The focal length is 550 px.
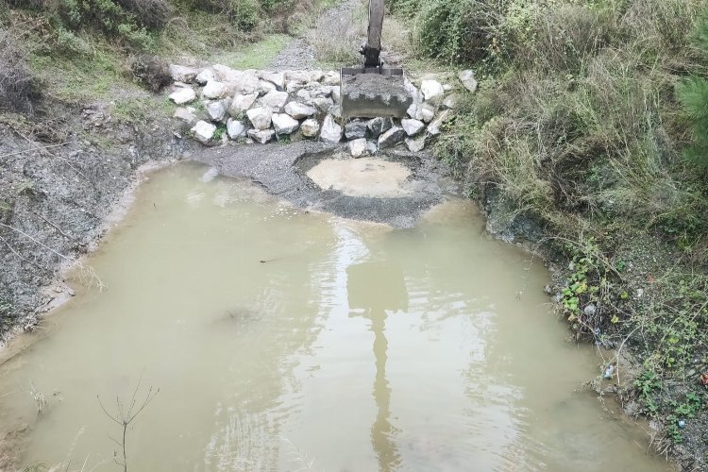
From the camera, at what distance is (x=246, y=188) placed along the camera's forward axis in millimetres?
6746

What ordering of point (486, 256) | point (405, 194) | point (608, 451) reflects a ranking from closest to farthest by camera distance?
point (608, 451) → point (486, 256) → point (405, 194)

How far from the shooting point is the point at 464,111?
7219 millimetres

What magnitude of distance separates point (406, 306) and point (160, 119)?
15.2ft

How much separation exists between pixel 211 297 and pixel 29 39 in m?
4.87

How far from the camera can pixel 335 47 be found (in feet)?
29.7

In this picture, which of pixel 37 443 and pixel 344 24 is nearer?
pixel 37 443

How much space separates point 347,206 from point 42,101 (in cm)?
397

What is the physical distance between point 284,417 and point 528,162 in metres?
3.36

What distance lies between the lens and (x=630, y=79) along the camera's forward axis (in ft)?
17.0

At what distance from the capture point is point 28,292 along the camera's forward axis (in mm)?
4688

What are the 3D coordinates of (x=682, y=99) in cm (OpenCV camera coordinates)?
(236, -98, 395)

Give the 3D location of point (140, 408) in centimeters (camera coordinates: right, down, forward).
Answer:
(-147, 119, 380)

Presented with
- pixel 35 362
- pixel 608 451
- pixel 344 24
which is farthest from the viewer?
pixel 344 24

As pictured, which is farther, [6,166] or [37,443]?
[6,166]

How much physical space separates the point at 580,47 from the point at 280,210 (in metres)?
3.77

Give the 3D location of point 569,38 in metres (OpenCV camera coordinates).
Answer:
(2.38, -2.18, 6.08)

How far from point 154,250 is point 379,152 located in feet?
10.5

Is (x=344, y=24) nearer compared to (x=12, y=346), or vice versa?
(x=12, y=346)

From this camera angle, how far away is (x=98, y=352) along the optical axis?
428 cm

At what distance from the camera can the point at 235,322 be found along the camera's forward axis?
15.0 ft

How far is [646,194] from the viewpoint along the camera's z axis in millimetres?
4562

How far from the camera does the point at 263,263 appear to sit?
5.31 meters
